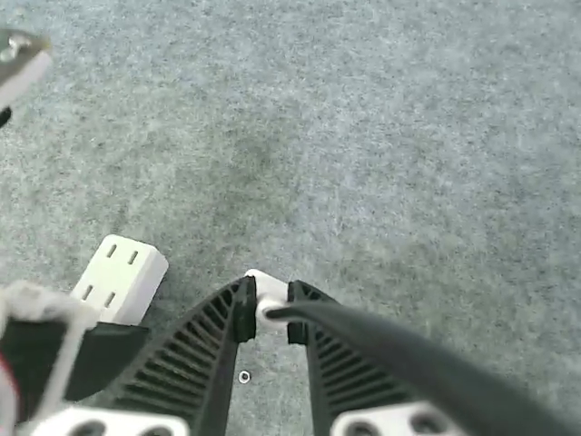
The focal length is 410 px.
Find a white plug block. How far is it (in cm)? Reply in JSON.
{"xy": [122, 277], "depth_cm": 20.2}
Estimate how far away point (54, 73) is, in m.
0.278
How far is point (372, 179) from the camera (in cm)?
23.2
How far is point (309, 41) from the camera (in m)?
0.270
